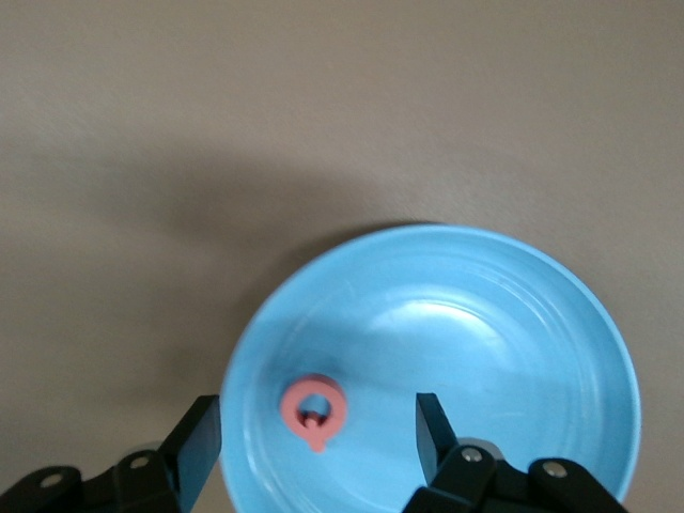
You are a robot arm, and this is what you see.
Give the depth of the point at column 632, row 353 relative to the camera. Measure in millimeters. 216 mm.
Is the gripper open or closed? The gripper is open, with its two fingers apart.
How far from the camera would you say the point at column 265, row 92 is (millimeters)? 197 mm.
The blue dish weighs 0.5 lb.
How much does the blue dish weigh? The blue dish weighs 0.5 lb.
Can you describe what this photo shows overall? A shiny blue plate sits on a plain beige-brown surface, with a small pinkish-red ring-shaped piece lying on it. Two black gripper fingers reach in from the bottom edge, and a soft shadow falls to the left of the plate.
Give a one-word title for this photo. Tableware
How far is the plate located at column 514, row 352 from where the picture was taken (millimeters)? 204 mm.
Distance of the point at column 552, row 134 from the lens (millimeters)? 201 mm.
